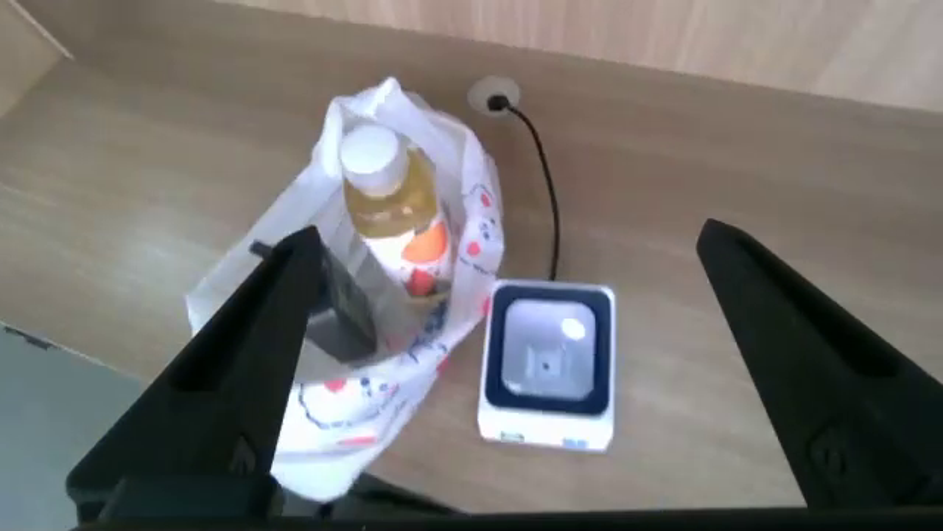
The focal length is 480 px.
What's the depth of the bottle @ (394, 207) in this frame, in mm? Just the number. 305
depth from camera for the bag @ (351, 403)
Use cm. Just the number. 30.4
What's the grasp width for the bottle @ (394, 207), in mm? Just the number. 59
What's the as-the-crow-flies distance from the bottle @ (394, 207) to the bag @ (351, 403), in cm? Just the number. 12.7
